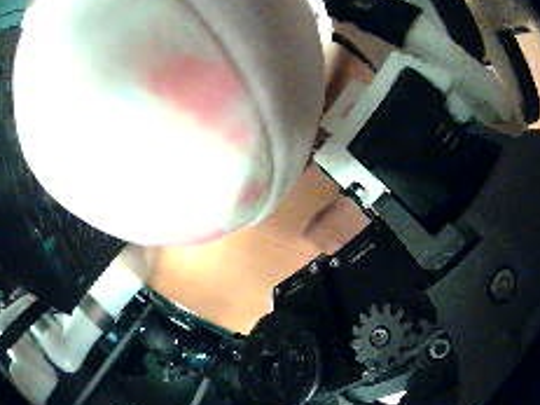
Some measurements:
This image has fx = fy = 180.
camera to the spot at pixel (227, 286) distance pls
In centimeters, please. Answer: 19.4cm
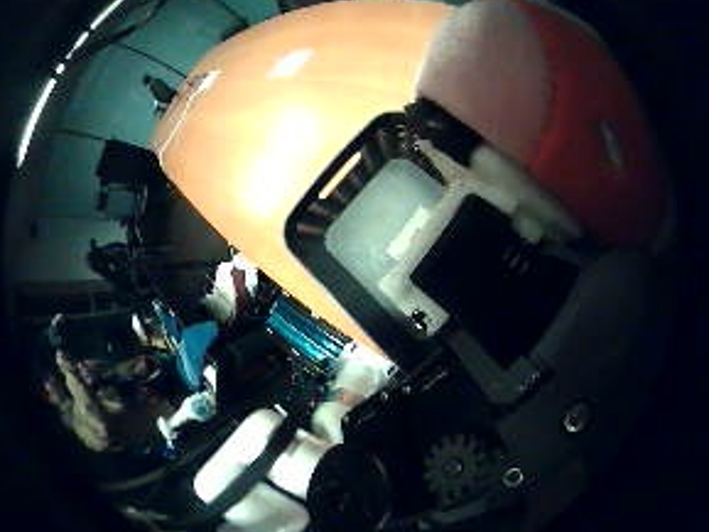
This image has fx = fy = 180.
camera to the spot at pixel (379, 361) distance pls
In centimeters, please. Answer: 43.0cm
